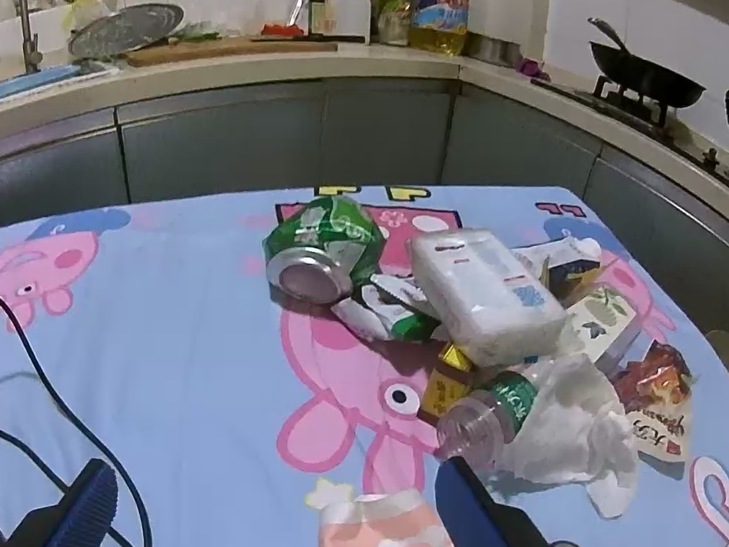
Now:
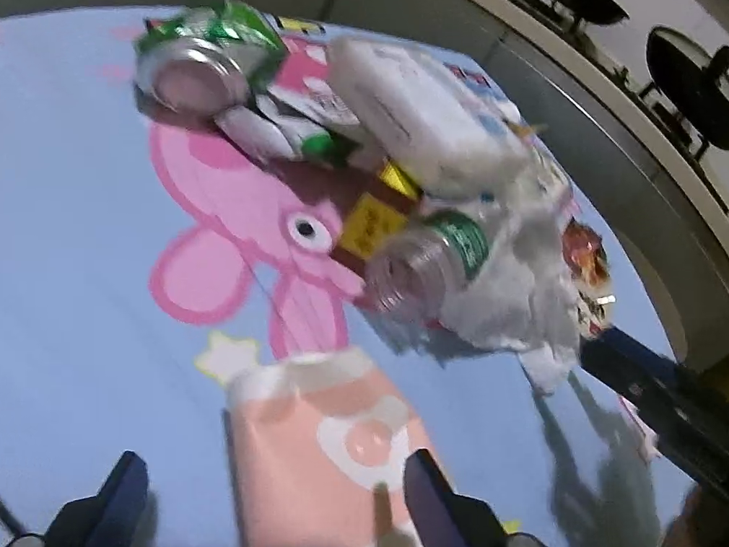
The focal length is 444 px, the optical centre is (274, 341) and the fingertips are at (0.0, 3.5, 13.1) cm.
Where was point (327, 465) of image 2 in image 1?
out of view
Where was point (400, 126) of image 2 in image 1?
[452, 314]
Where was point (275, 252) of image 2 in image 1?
[372, 417]
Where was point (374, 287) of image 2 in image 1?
[447, 442]
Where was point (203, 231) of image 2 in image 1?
[319, 401]
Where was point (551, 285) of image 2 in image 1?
[602, 421]
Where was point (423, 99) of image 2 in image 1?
[469, 287]
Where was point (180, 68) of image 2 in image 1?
[297, 269]
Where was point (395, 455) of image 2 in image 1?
out of view
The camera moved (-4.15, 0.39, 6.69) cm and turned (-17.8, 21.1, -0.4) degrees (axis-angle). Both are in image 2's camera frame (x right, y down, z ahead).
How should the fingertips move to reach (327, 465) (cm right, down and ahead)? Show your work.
In image 1: out of view, so can't triangulate
Estimated depth ≈ 13.7 cm
Right of the camera ≈ 1.7 cm
Down from the camera ≈ 4.0 cm
From the fingertips = (right, down, depth) − fingertips = (1.7, 4.0, 13.7) − (0.0, 3.5, 13.1) = (1.7, 0.5, 0.6) cm
Is that point where the fingertips would close? yes
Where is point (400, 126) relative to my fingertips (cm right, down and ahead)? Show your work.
In image 1: (452, 314)
Lens distortion: significant, but it mostly cancels in the depth
Without the rotation = (452, 314) rotated by (17.8, -21.1, 0.4) degrees = (285, 175)
Parallax in x = 285 − 400 = -115 px
Pixels from centre = 285 − 274 = 11 px
Depth = (focal length × move right − pixels from centre × move ahead) / parallax = (444 × (-4.15) − 11 × 6.69) / (-115) = (-1842.6 − 73.59) / (-115) = -1916.19 / (-115) = 16.7 cm
Right of the camera ≈ 5.3 cm
Down from the camera ≈ -9.1 cm
From the fingertips = (right, down, depth) − fingertips = (5.3, -9.1, 16.7) − (0.0, 3.5, 13.1) = (5.3, -12.6, 3.6) cm
Is that point where the fingertips would close? no
